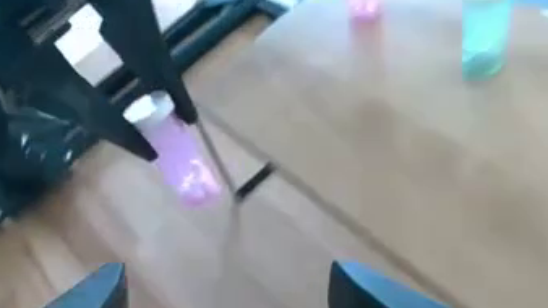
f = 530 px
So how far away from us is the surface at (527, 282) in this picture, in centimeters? around 27.5 centimeters
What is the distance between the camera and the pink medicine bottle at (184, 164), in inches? around 11.1 inches
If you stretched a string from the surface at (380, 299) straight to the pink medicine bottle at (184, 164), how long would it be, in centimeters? around 20.7 centimeters
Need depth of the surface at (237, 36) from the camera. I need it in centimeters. around 70.0 centimeters
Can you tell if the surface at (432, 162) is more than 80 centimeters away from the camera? nope
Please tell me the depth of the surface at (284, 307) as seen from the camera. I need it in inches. around 17.8 inches
